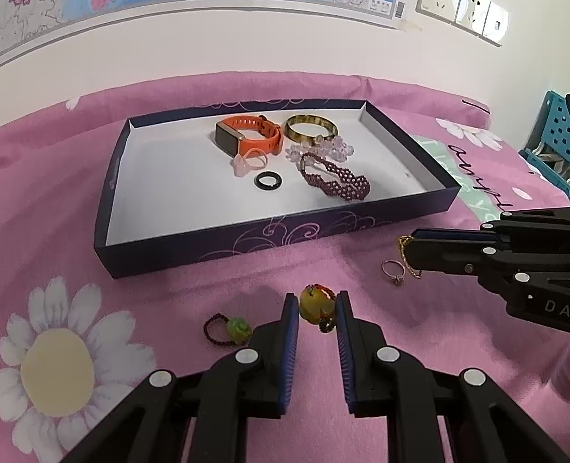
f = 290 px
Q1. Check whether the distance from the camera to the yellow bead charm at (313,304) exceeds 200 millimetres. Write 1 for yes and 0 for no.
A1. 0

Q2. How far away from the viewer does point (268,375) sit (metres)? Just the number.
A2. 0.074

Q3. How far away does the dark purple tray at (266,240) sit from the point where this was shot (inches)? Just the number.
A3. 7.4

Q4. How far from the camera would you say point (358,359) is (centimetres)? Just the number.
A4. 7.5

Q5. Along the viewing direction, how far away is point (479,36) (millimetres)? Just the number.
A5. 356

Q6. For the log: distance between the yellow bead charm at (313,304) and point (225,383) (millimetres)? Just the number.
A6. 61

